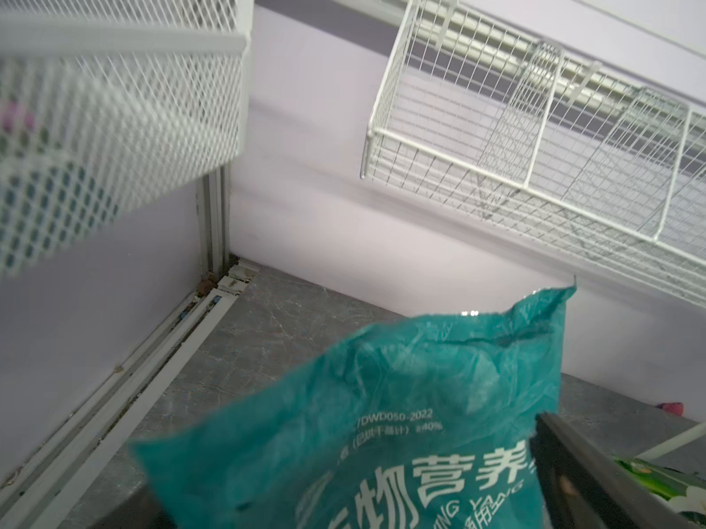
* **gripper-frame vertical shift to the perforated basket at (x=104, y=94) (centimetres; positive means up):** 9
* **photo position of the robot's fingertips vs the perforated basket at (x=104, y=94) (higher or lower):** lower
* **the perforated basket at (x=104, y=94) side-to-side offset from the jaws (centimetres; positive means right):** -9
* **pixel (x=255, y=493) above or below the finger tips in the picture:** below
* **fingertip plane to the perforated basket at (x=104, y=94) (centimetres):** 4
